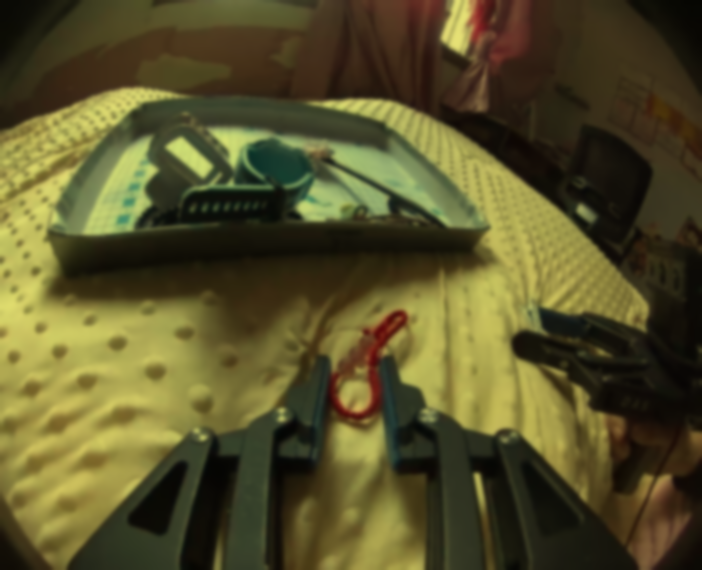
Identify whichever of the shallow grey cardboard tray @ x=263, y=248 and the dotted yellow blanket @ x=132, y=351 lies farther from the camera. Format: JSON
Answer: {"estimate": "shallow grey cardboard tray"}
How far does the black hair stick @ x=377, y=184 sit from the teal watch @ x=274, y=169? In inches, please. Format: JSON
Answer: {"estimate_in": 4.3}
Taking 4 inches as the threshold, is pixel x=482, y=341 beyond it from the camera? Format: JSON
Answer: {"estimate": true}
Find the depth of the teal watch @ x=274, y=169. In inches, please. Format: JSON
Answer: {"estimate_in": 6.2}
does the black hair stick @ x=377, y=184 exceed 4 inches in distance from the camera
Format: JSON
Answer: {"estimate": true}
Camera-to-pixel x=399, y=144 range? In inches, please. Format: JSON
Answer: {"estimate_in": 12.9}
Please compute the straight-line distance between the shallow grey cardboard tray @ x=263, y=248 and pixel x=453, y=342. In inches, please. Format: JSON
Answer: {"estimate_in": 4.5}
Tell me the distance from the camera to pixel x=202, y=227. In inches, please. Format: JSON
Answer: {"estimate_in": 4.3}
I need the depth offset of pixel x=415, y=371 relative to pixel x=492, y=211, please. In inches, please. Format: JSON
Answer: {"estimate_in": -6.9}
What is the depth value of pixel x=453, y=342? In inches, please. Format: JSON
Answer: {"estimate_in": 5.6}
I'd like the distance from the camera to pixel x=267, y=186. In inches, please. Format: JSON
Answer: {"estimate_in": 4.9}
